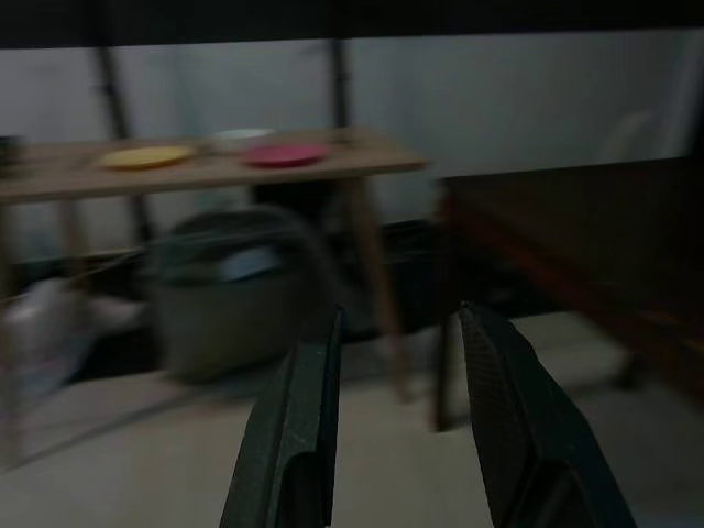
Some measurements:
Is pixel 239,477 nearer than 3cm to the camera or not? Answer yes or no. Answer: no
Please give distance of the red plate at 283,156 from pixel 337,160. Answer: 12.0cm
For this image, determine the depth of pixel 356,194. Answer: 104.7cm
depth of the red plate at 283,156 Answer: 99.1cm
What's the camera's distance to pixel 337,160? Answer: 100.0cm
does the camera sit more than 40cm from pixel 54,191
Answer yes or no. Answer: yes
